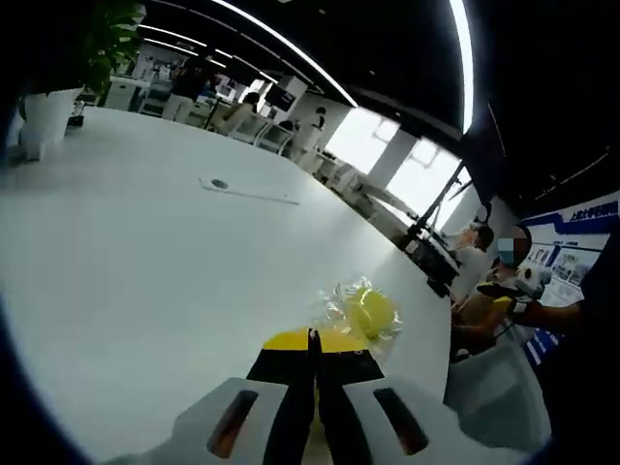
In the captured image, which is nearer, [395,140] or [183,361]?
[183,361]

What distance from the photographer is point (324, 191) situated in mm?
943

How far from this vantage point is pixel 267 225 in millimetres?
387

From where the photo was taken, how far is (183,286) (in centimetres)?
17.6

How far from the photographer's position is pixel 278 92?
2920mm

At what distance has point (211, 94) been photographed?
2998 millimetres

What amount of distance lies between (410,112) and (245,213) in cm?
471.9

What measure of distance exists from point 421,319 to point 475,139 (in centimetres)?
80.8

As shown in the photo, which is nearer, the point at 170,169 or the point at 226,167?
the point at 170,169

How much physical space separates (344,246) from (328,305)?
24.1cm

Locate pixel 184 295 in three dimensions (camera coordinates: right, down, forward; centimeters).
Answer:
(-12.7, 6.3, 16.7)

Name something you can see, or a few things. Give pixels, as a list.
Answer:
- white pot (44,116)

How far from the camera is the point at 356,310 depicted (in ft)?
0.842

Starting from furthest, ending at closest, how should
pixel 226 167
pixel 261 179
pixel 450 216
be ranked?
pixel 450 216 → pixel 261 179 → pixel 226 167

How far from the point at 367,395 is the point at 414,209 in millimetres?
4958

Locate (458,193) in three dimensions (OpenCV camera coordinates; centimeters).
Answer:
(132.6, -35.9, 150.6)

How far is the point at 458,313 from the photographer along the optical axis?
0.840 metres

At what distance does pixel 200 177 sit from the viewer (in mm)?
383
